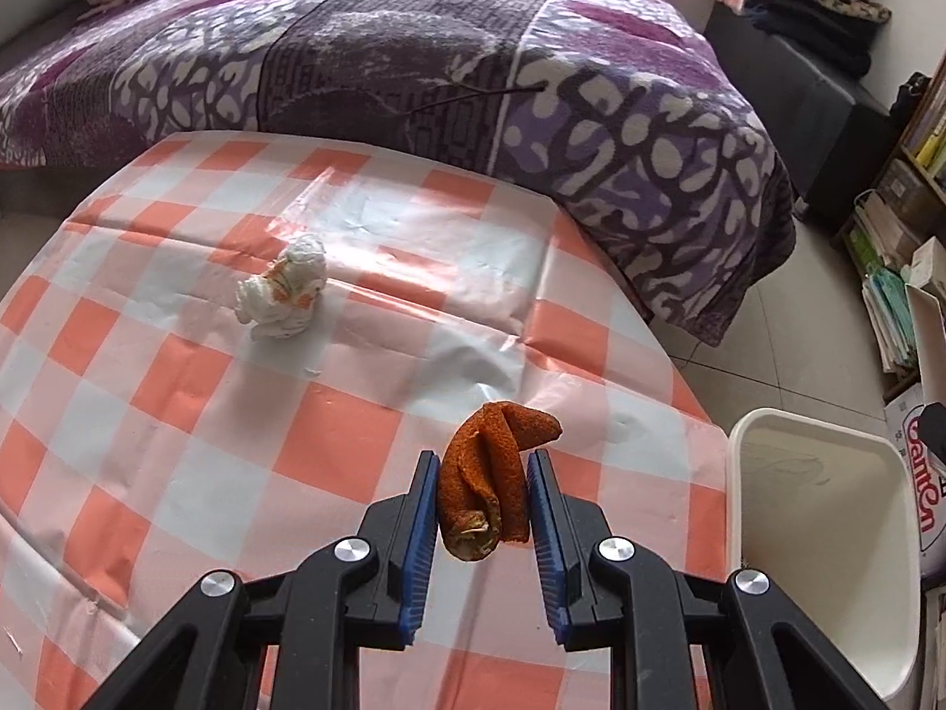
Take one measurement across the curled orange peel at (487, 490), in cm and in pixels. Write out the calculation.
Physical size ≈ 4.4 cm
Opposite edges: (466, 561), (514, 403)
Size in the image = sqrt((514 - 466)^2 + (561 - 403)^2) = 165 px
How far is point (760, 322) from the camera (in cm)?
68.9
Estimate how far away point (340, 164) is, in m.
0.348
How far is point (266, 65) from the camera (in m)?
0.351
